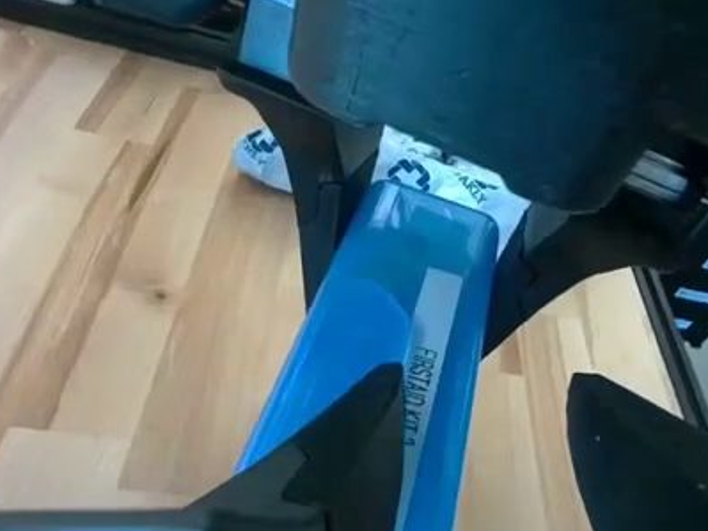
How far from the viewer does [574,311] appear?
0.33 metres

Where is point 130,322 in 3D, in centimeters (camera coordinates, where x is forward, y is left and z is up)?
(27.1, 9.8, -2.6)

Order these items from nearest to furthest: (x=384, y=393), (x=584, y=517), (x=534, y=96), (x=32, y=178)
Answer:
(x=534, y=96)
(x=384, y=393)
(x=584, y=517)
(x=32, y=178)

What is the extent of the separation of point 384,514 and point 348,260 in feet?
0.22

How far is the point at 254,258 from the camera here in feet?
1.02

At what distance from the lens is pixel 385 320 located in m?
0.12

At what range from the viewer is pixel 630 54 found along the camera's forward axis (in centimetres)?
5.9

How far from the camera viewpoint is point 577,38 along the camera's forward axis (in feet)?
0.20

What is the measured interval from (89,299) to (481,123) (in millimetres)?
246

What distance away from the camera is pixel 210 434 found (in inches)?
9.53

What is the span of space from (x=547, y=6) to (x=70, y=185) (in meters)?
0.31

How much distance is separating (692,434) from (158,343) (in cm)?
23.5

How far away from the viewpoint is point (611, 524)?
0.256 ft

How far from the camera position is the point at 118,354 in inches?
10.20

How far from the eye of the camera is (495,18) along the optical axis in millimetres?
62

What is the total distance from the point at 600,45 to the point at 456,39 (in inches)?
0.63

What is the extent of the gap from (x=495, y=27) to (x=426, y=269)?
0.08 metres

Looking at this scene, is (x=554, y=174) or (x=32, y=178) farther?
(x=32, y=178)

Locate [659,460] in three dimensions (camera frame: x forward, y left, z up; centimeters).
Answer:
(6.5, -3.7, -2.4)

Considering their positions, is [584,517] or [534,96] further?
[584,517]

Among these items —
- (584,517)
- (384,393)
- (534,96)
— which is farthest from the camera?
(584,517)

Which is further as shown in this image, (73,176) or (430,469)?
(73,176)

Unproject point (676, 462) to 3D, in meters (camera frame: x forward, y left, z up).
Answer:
(0.062, -0.038, -0.023)
